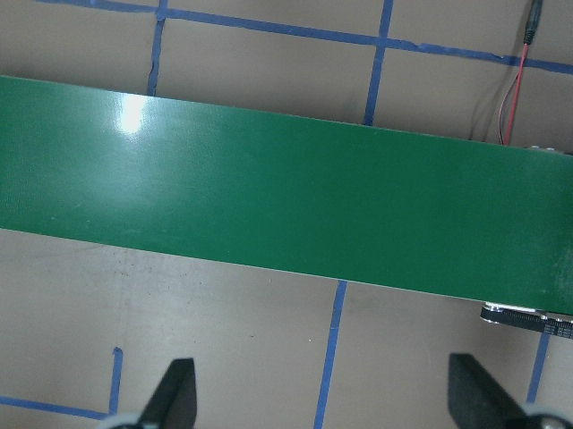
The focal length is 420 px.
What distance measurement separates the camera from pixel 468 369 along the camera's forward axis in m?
0.13

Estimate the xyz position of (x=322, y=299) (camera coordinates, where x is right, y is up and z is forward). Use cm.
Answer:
(3.9, -9.8, 47.9)

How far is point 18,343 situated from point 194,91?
1.211 ft

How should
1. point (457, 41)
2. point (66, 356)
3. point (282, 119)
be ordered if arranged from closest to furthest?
point (282, 119) → point (457, 41) → point (66, 356)

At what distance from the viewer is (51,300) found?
1.615ft

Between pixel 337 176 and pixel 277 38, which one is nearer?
pixel 337 176

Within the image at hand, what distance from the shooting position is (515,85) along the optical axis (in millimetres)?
448

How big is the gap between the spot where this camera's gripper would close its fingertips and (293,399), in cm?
36.9

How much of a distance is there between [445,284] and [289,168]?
186 millimetres

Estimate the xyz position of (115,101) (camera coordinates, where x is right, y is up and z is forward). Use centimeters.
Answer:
(-16.4, 10.8, 39.6)

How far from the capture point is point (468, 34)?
44.4 centimetres

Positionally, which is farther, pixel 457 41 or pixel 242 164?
pixel 457 41

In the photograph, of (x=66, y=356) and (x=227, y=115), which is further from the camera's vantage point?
(x=66, y=356)

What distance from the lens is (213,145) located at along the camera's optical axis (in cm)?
39.5

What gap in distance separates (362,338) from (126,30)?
43.6 centimetres

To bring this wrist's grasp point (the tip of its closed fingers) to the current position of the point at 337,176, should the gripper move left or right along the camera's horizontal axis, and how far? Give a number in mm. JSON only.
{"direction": "right", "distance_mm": 34}

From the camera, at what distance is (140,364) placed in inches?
19.52

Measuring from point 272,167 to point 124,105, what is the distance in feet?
0.50

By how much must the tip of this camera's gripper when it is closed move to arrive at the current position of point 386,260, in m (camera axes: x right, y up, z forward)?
(0.082, 0.014, 0.238)

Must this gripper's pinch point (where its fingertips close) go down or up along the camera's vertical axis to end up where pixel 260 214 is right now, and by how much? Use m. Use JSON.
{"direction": "up", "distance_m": 0.057}

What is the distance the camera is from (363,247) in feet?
1.30

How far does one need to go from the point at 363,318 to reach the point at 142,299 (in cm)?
25.8

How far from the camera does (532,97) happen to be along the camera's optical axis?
0.45 meters

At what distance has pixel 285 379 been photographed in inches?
19.29

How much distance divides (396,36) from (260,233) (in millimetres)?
259

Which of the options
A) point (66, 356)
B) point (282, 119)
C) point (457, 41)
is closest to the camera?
point (282, 119)

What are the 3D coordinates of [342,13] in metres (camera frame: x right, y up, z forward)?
(0.058, 0.216, 0.447)
